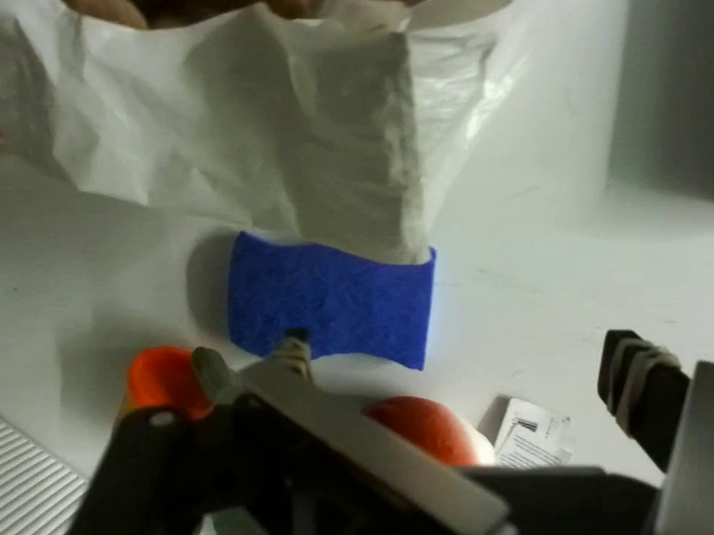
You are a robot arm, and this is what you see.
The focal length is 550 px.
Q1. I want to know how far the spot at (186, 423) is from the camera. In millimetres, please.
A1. 101 mm from the camera.

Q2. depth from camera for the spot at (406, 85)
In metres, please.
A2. Looks like 0.157 m.

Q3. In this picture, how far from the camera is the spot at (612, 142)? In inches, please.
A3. 10.3 in.

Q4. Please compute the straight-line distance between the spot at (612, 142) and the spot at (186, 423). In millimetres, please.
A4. About 239 mm, straight-line.

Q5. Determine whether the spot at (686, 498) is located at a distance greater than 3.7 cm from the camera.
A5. Yes.

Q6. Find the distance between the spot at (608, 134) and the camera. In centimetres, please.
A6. Roughly 26.1 cm.

